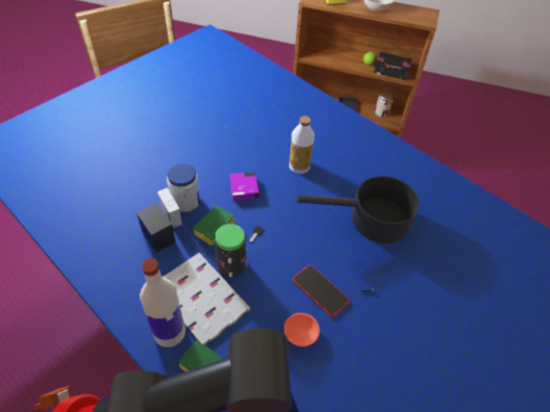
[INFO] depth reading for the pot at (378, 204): 1.43 m
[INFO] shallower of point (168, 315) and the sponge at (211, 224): point (168, 315)
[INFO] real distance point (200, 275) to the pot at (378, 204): 0.56 m
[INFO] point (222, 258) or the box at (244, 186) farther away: the box at (244, 186)
